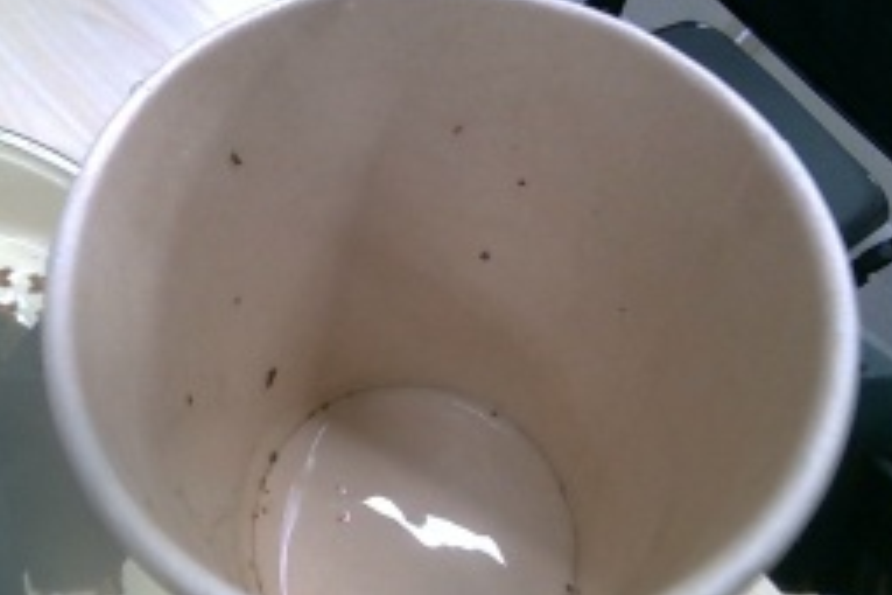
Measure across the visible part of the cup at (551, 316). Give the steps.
Actual size ≈ 7.0 cm
Edge pixels: (47, 316), (855, 316)
Apparent size = 855 − 47 = 808 px
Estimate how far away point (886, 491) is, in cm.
6.9
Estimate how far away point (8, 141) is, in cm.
19.6
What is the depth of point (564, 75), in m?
0.091
